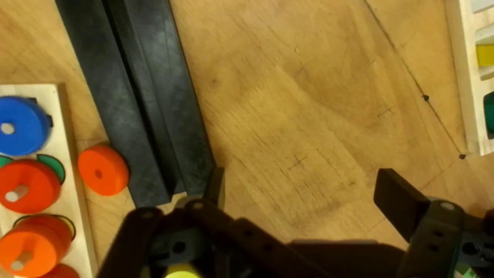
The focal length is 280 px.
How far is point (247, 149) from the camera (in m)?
0.219
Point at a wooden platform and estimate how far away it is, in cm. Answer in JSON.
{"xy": [69, 207], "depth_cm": 20.1}
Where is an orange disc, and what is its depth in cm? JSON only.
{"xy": [103, 170], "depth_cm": 18.8}
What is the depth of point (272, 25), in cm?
19.9
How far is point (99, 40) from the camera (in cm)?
17.3
